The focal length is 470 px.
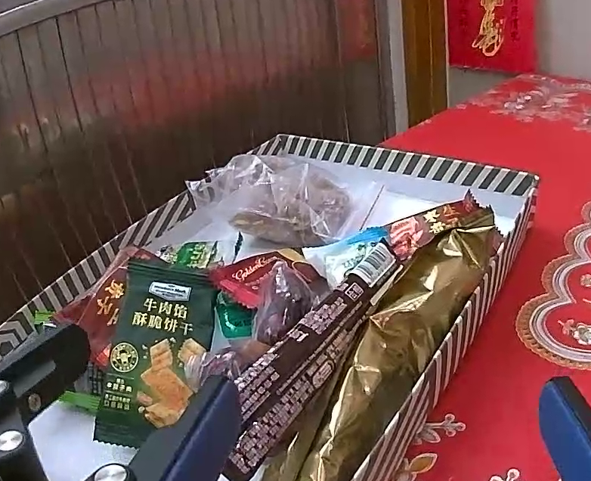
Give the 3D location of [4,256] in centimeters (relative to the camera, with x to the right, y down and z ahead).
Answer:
(-30.8, 1.3, 42.0)

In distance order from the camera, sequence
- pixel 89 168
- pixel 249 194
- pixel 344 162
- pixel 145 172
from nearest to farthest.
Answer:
pixel 249 194 < pixel 344 162 < pixel 89 168 < pixel 145 172

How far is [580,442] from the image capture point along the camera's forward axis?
74 mm

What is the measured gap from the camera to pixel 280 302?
203 millimetres

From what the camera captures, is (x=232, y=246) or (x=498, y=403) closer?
(x=498, y=403)

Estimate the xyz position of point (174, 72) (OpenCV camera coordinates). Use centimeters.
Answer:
(-14.6, -19.1, 50.3)

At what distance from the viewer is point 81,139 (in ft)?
1.480

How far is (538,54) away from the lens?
0.637 metres

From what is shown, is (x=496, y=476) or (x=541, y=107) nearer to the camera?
(x=496, y=476)

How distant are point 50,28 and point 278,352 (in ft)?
1.359

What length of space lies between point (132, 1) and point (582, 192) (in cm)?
47.9

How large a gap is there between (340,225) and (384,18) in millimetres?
553

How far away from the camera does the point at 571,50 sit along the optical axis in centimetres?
59.2

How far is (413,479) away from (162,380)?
0.391ft

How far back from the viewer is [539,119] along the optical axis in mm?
461

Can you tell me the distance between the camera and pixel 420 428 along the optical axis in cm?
17.8

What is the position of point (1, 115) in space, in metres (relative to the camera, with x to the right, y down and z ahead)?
(-0.295, -0.121, 0.381)

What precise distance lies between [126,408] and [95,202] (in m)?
0.343

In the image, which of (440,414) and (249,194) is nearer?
(440,414)

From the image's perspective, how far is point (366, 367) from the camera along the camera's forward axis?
0.168 meters

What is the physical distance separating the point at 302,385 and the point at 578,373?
0.436 feet

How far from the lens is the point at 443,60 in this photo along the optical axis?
0.765 m

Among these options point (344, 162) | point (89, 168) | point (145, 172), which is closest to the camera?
point (344, 162)
